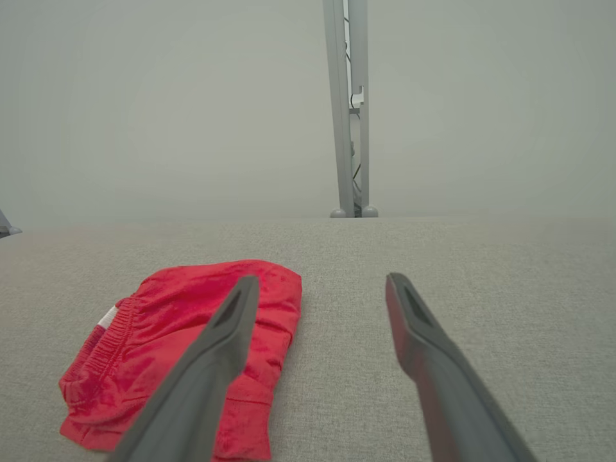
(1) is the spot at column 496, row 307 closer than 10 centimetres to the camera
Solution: no
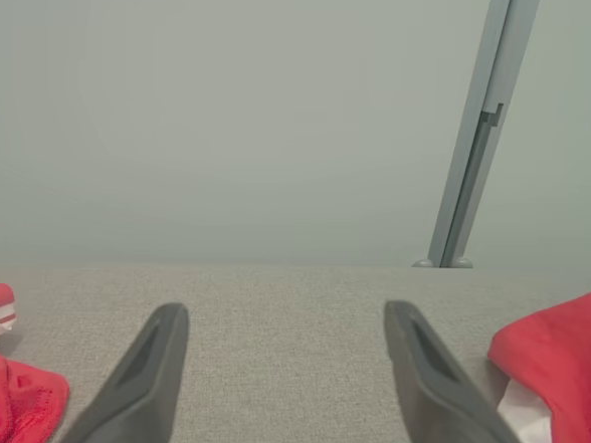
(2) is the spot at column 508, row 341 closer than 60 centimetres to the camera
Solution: yes
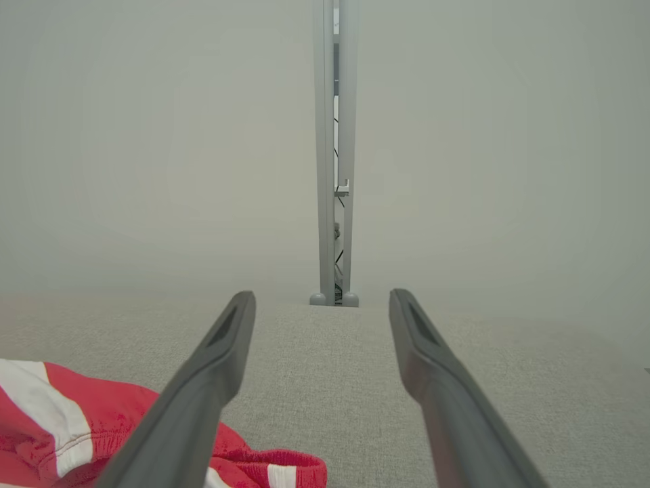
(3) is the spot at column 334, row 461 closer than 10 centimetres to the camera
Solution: no
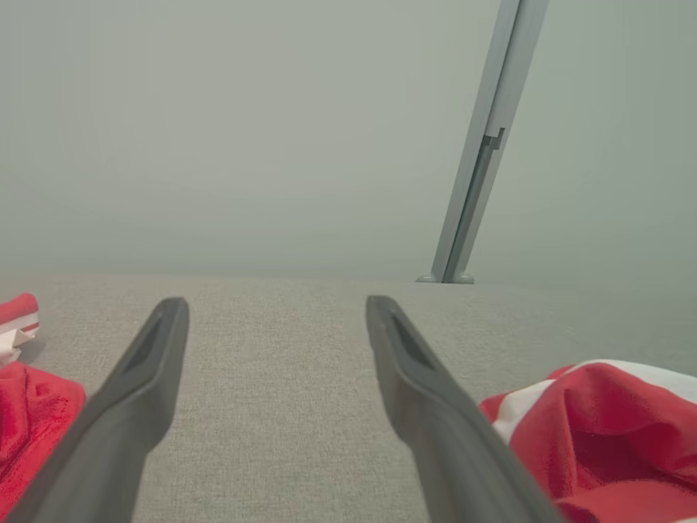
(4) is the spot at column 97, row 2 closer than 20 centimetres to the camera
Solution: no
